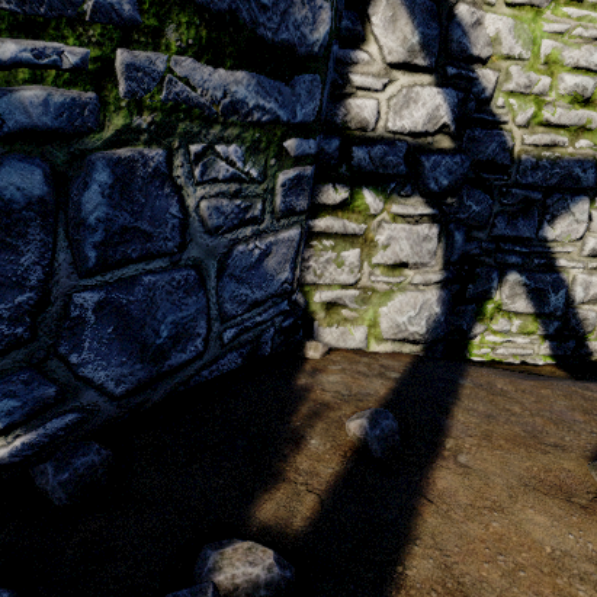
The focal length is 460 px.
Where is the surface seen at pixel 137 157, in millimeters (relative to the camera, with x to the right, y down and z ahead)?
(-742, -655, 2145)

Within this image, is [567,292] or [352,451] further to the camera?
[567,292]

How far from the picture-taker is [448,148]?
13.1 feet

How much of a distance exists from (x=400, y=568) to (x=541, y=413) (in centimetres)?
175

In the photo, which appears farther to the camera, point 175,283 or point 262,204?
point 262,204

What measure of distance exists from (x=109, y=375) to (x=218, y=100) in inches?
61.2

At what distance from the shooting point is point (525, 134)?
4077mm

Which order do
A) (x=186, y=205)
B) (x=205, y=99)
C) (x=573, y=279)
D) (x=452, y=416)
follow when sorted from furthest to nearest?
(x=573, y=279) > (x=452, y=416) > (x=186, y=205) > (x=205, y=99)

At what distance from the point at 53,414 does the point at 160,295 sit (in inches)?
30.5

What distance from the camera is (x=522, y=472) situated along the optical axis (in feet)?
8.17

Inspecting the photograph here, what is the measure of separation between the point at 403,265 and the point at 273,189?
155 centimetres

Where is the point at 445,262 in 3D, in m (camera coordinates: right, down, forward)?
(1.36, -0.34, 4.25)

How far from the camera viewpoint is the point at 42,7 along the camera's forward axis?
5.30 feet

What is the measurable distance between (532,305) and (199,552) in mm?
4001

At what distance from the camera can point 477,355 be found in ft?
16.1

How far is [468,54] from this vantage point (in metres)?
3.75

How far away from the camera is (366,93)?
3632mm

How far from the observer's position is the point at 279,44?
265cm

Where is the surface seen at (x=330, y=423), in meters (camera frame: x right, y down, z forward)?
(0.20, 0.74, 2.81)

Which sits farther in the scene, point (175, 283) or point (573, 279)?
point (573, 279)

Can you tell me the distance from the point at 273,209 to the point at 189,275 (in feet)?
2.65

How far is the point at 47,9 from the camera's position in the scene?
1.63 meters

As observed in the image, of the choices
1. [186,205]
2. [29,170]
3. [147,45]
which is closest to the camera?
[29,170]
